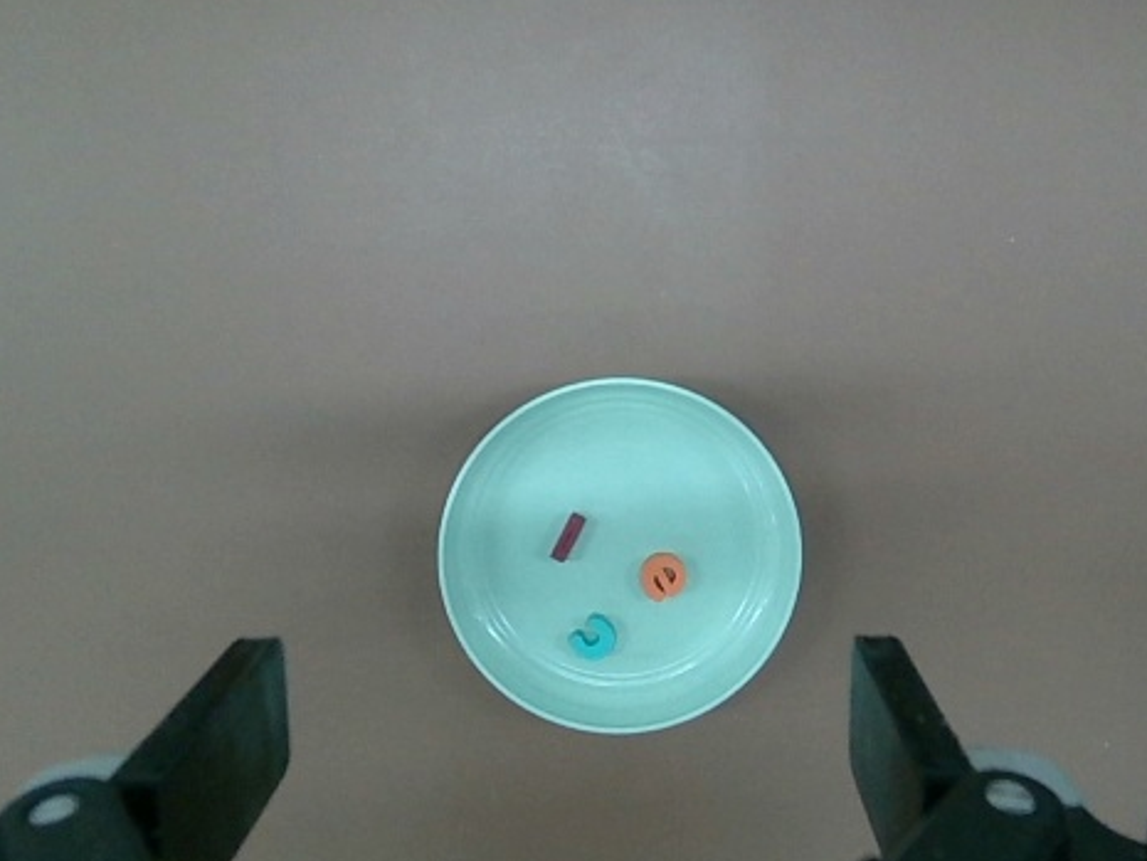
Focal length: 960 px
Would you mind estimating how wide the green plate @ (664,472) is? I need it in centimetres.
19.6

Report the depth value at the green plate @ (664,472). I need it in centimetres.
53.5

